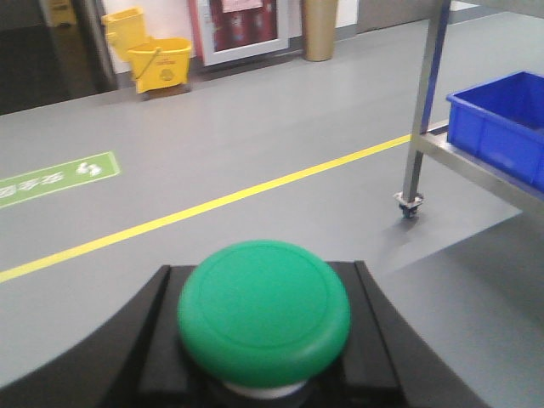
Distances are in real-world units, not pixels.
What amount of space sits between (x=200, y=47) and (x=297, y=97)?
2.856 feet

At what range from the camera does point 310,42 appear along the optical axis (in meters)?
3.257

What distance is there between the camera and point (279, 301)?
9.3cm

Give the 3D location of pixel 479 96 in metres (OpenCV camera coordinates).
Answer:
(0.699, -0.284, 1.347)

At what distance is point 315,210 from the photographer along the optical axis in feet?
5.748

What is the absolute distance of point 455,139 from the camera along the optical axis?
1342 mm

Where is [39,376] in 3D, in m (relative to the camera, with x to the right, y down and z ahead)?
(-0.039, 0.034, 0.075)

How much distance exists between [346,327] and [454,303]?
140.2 cm

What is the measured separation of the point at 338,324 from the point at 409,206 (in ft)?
5.217

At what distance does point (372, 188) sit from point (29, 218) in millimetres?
1521

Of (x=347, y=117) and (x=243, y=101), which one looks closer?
(x=347, y=117)

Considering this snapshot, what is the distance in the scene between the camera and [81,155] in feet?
7.635

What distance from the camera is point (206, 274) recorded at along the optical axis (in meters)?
0.101

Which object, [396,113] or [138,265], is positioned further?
[396,113]

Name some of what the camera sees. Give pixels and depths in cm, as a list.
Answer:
- green button [263, 310]: 9.1 cm

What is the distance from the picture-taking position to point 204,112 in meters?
2.667

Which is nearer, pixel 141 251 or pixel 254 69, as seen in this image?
pixel 141 251

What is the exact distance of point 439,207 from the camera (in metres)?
1.699
